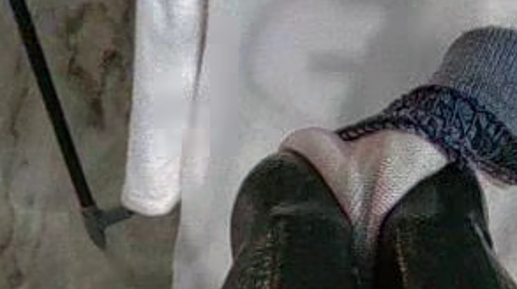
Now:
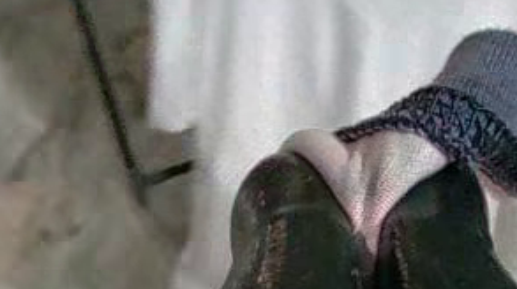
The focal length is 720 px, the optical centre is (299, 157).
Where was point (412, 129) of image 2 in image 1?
on the gripper
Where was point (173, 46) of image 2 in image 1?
[158, 123]
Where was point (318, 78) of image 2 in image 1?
hidden
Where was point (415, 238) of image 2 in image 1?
on the gripper
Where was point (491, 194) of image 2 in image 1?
on the gripper
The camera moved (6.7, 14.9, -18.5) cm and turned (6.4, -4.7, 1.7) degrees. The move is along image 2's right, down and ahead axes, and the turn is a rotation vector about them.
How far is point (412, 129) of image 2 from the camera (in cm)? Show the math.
Same point in image 1: it moves with the camera, so can't triangulate
Depth ≈ 8.5 cm
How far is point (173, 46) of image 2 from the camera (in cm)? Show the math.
Same point in image 1: (158, 123)
Lens distortion: small
Without the rotation = (158, 123) rotated by (-6.4, 4.7, -1.7) degrees = (219, 207)
Disparity in y = 207 − 46 = 161 px
Pixels from centre = 207 − 157 = 50 px
Depth = (focal length × move down − pixels from centre × move ahead) / disparity = (720 × 14.9 − 50 × (-18.5)) / 161 = (10728 − (-925)) / 161 = 11653 / 161 = 72.4 cm
